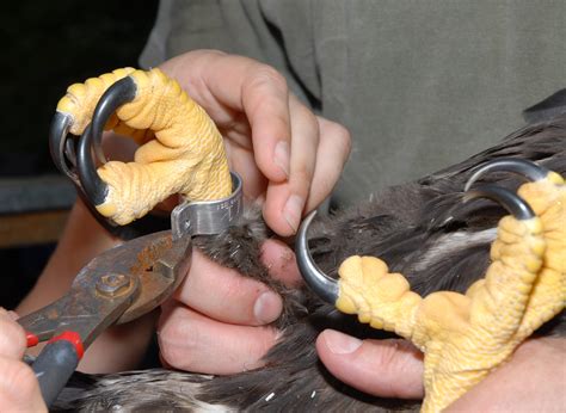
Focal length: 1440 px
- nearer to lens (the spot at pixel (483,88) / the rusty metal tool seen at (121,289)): The rusty metal tool seen at (121,289).
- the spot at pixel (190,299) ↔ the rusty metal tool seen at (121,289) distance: 0.107 m.
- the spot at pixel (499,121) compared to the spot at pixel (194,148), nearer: The spot at pixel (194,148).
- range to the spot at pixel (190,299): 0.726 m.
